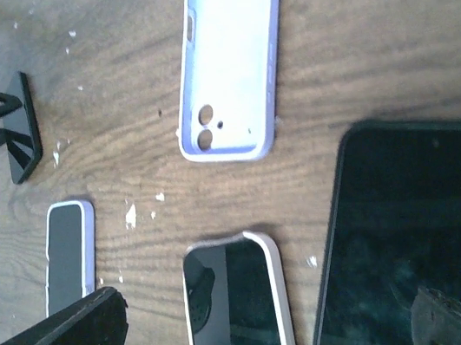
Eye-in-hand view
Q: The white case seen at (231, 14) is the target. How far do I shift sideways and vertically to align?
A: 2.6 centimeters to the left and 8.1 centimeters up
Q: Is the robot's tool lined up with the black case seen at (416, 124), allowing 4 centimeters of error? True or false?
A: false
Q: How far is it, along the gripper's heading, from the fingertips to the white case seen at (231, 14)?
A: 18.5 centimeters
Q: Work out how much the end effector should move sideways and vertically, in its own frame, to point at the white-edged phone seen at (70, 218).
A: 19.6 centimeters to the left and 9.8 centimeters down
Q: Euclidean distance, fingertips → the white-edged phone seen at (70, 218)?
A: 30.7 centimeters
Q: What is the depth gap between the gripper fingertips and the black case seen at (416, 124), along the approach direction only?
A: 7.7 centimeters
